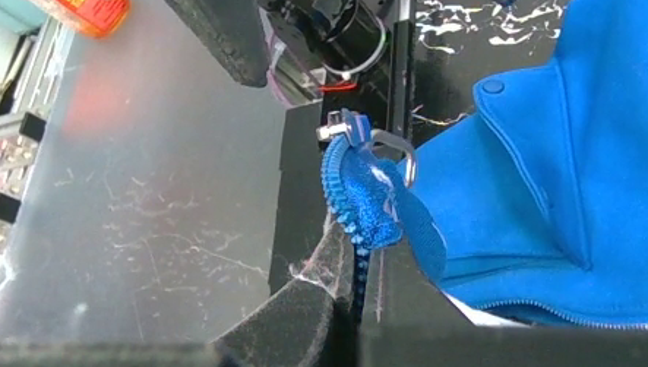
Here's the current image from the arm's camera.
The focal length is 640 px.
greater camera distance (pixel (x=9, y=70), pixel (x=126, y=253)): pixel (x=9, y=70)
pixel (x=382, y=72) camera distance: 22.1 inches
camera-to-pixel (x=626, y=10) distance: 16.0 inches
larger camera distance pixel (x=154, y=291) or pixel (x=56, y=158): pixel (x=56, y=158)
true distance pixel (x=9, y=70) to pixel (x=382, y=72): 92.2 inches
